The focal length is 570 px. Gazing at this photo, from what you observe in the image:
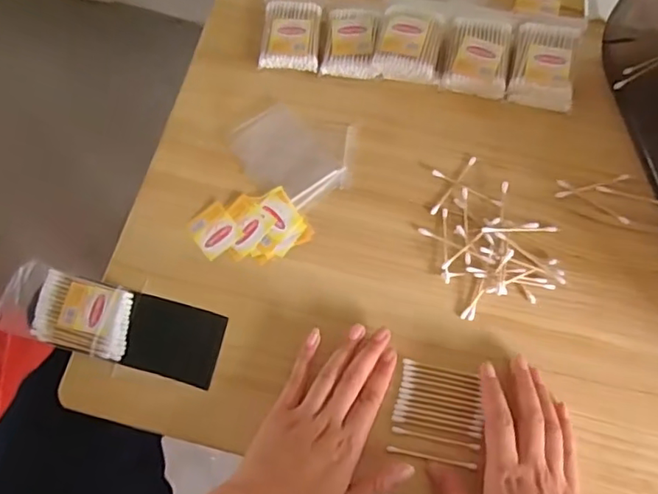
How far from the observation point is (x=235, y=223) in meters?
0.518

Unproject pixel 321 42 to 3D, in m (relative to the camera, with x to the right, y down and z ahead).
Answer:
(-0.007, -0.203, 0.567)

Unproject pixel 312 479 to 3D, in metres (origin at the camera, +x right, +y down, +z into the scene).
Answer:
(-0.012, 0.166, 0.409)

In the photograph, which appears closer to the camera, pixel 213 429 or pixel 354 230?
pixel 213 429

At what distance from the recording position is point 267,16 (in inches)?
23.04

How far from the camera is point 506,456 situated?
16.26 inches

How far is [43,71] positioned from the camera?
3.846ft

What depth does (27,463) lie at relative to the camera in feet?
1.521

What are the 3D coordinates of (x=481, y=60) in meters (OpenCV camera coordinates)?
(0.143, -0.175, 0.534)

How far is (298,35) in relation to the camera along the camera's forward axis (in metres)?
0.561

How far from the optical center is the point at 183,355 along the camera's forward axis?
484 mm

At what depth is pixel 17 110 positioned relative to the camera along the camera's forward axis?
1.141 meters

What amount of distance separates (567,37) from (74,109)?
1020mm

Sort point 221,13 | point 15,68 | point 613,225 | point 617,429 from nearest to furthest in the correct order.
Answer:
point 617,429
point 613,225
point 221,13
point 15,68

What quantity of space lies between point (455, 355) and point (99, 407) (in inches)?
11.77

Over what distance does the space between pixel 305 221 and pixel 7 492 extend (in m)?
0.328

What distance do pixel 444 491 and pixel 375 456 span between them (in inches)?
2.25

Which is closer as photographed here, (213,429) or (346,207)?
(213,429)

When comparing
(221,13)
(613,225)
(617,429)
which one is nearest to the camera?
(617,429)

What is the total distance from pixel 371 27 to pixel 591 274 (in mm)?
314

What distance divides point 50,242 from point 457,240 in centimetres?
92.7

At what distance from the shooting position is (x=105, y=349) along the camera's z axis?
1.556 feet

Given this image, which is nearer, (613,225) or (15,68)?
(613,225)
